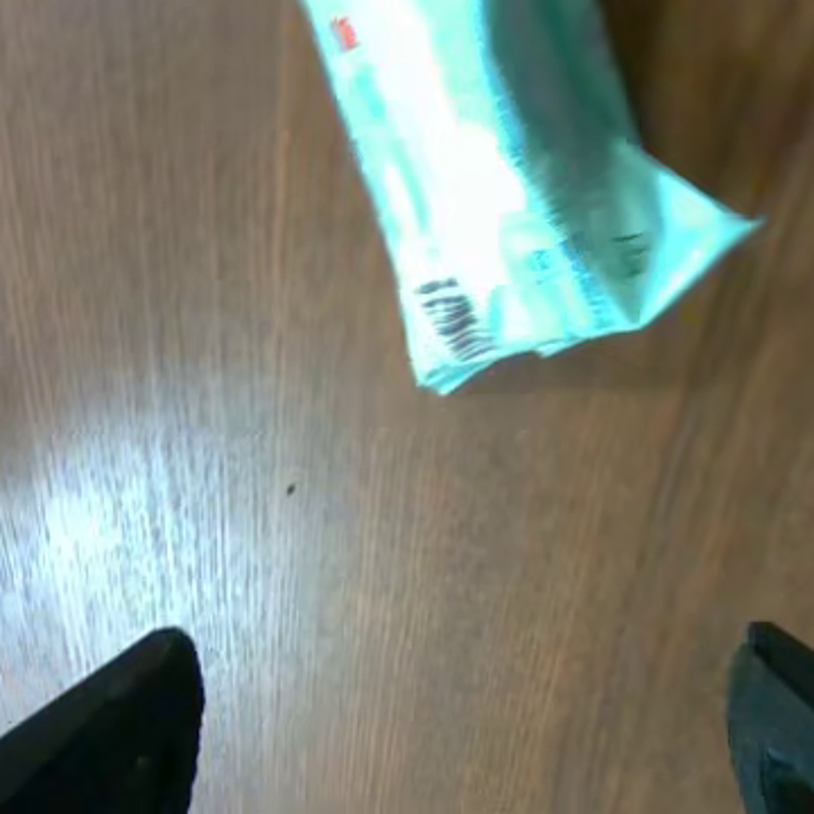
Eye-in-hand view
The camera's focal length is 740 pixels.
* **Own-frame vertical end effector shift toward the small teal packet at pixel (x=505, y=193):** up
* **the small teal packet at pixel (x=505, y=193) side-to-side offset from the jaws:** right: 0.5 centimeters
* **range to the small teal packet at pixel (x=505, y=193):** 13.5 centimeters
